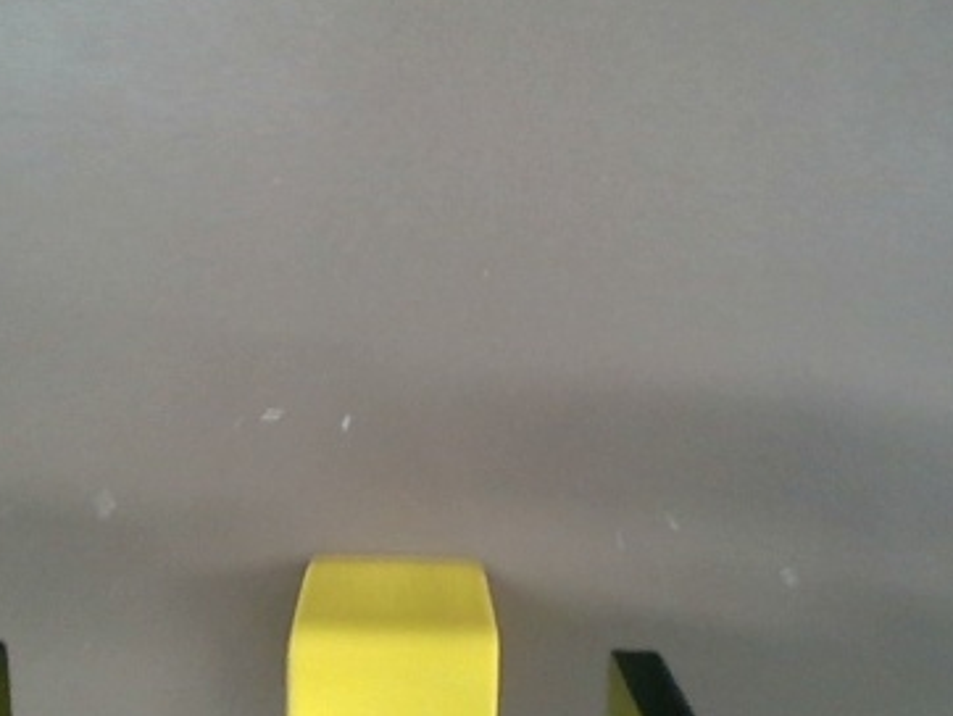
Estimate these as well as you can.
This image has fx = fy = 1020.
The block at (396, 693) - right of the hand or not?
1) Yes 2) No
1
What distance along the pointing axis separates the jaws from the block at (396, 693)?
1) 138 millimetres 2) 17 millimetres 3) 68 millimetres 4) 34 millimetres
3
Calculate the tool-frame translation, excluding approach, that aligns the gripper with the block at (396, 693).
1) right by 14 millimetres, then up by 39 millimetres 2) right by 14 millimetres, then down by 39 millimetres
2
